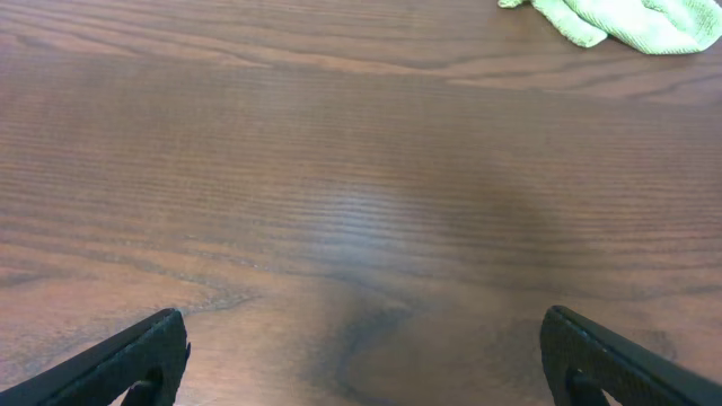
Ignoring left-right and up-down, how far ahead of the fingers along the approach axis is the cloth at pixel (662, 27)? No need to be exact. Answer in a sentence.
The along-axis distance from the fingertips to the cloth works out to 0.27 m.

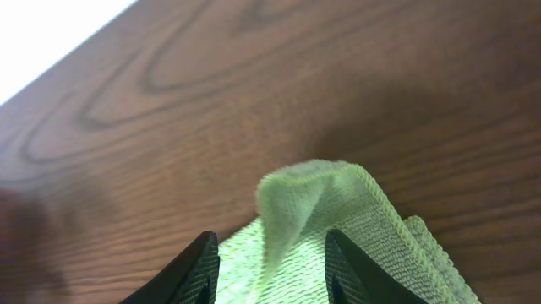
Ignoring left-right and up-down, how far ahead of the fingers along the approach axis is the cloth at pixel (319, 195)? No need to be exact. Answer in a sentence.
The along-axis distance from the fingertips to the cloth works out to 0.04 m.

